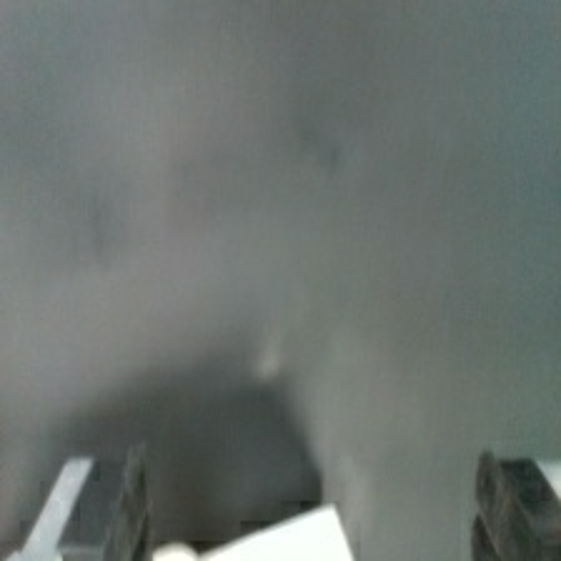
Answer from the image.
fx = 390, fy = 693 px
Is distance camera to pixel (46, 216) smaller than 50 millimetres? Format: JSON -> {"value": false}
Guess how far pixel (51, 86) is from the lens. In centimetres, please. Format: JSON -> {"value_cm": 9.8}
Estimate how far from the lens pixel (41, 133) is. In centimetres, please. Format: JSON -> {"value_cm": 10.0}
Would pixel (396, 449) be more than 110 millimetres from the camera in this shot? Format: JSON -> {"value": true}
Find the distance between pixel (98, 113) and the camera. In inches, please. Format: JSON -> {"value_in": 4.0}
